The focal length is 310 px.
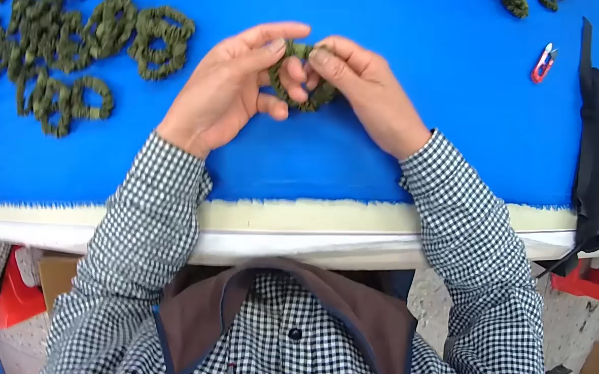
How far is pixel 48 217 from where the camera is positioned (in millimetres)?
313

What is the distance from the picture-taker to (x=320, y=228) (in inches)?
12.69

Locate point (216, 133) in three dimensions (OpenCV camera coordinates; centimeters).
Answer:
(-6.9, -4.6, 25.4)

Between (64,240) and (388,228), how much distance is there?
0.399 meters

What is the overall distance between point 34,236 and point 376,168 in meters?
0.455

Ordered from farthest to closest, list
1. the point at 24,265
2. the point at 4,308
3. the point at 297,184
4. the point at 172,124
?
the point at 24,265, the point at 4,308, the point at 297,184, the point at 172,124

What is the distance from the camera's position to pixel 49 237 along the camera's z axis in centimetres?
31.5

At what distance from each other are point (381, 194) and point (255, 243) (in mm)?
142

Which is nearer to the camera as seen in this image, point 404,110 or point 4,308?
point 404,110

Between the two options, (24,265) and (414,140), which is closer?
(414,140)

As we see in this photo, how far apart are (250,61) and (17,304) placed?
1.097 m

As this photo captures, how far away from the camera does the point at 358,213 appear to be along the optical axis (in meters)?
0.323

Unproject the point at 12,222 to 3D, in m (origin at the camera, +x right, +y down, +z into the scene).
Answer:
(-0.419, 0.044, 0.312)

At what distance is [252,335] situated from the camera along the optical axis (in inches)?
9.00

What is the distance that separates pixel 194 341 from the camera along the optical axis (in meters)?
0.205

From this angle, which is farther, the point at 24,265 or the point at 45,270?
the point at 24,265

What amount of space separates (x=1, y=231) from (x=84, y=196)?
8.00 inches

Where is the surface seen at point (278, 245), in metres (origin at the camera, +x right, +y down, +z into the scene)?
(-0.022, 0.061, 0.322)

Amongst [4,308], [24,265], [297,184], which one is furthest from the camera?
[24,265]

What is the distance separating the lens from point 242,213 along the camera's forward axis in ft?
1.051

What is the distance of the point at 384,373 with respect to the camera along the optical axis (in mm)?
207

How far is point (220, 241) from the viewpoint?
32.1 centimetres

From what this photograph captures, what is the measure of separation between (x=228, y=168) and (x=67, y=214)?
0.224m
